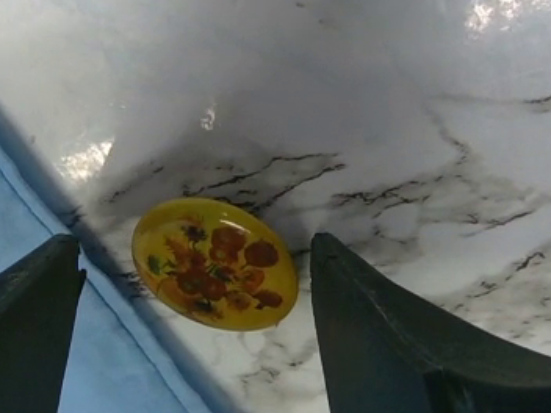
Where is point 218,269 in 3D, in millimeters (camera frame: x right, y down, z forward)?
(-14, 15, 152)

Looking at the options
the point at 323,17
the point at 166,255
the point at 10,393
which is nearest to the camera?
the point at 10,393

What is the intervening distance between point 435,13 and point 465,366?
0.240ft

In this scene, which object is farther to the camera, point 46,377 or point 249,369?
point 249,369

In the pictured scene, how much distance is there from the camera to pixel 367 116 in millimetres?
134

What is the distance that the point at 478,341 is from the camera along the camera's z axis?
0.281 feet

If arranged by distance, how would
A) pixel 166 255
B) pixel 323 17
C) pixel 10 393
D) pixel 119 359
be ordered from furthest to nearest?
pixel 119 359 → pixel 166 255 → pixel 323 17 → pixel 10 393

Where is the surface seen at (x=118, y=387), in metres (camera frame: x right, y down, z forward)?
(-0.047, 0.054, 0.184)

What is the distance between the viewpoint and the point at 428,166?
0.455 feet

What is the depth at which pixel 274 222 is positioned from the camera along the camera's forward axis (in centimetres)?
15.2

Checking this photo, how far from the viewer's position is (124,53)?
13.1 cm

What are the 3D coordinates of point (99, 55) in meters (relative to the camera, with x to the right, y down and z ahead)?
(-0.039, -0.034, 0.132)

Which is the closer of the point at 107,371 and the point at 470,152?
the point at 470,152

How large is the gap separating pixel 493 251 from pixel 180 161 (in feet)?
0.250

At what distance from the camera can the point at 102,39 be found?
0.130m

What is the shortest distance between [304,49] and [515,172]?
53 mm

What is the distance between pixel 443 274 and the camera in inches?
6.07

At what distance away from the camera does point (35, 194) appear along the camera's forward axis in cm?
15.1

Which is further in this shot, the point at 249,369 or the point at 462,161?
the point at 249,369

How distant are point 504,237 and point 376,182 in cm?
3.2

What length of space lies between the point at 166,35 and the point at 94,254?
0.218ft

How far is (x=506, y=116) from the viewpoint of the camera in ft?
0.428
